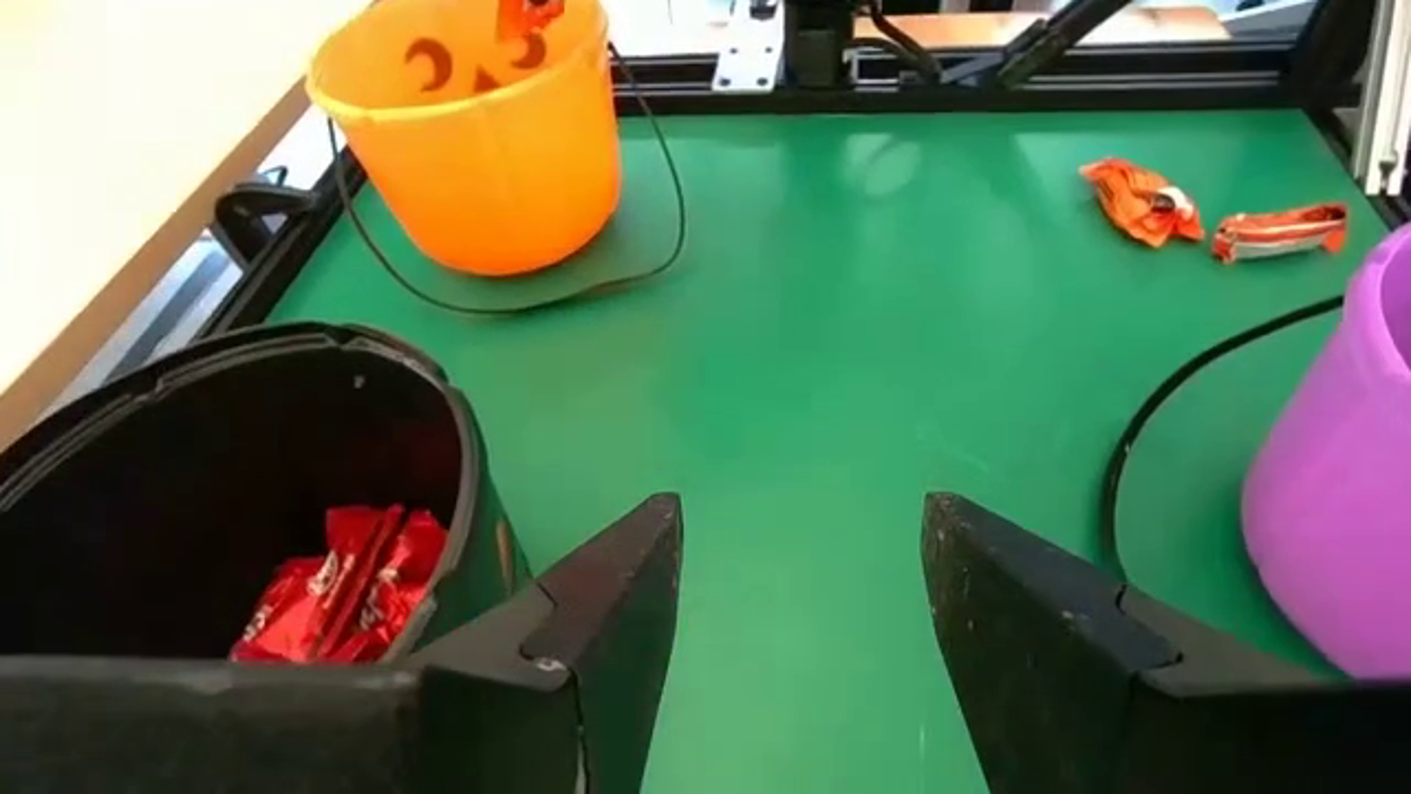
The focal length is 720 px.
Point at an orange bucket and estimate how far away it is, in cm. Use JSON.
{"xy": [472, 113], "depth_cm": 36.1}
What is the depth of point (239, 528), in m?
0.305
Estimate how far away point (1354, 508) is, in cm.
23.4
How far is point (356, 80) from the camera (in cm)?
43.9
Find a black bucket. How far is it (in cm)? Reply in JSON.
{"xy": [173, 481], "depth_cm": 27.7}
